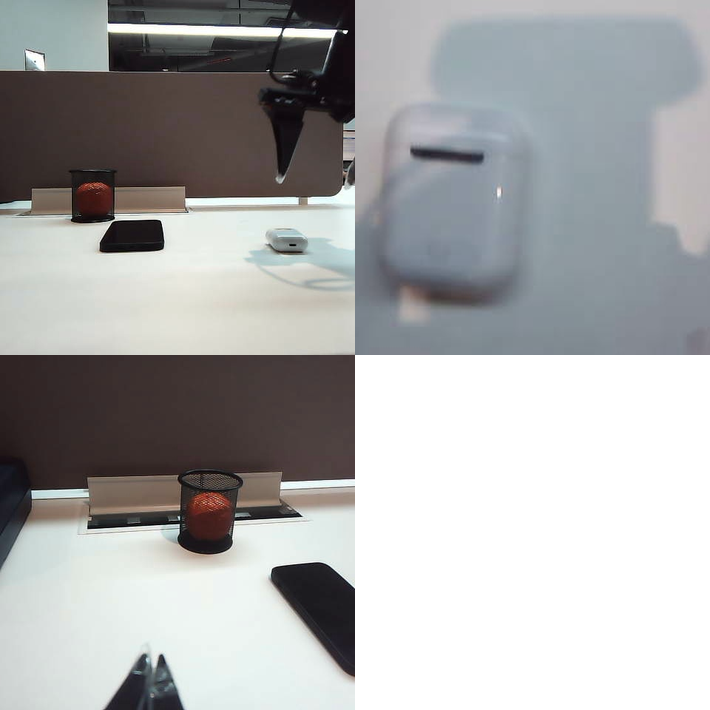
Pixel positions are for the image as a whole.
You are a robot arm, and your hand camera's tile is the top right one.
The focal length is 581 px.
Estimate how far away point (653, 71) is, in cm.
19.0
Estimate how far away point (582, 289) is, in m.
0.188
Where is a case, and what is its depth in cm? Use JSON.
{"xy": [453, 200], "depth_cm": 17.2}
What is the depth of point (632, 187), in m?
0.188
